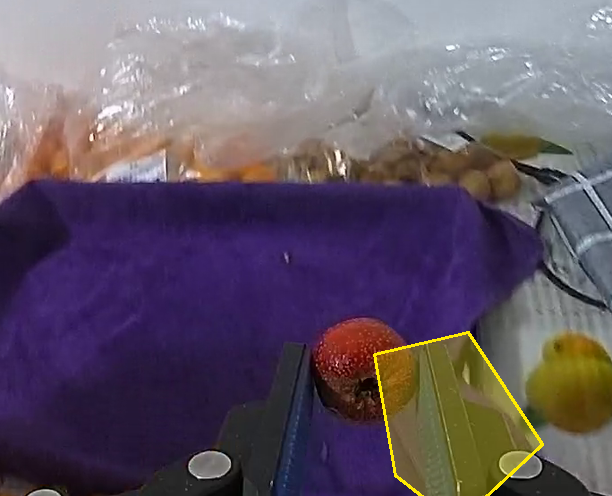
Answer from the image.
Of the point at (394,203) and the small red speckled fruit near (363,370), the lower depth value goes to the small red speckled fruit near (363,370).
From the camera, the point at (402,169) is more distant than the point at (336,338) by twenty-four centimetres.
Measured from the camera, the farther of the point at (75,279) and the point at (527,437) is the point at (75,279).
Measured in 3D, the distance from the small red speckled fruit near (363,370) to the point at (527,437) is seventeen centimetres.
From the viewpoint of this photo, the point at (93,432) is twenty-seven centimetres away.
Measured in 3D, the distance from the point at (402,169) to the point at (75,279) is twenty-three centimetres.
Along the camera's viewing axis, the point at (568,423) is twenty-four centimetres out.
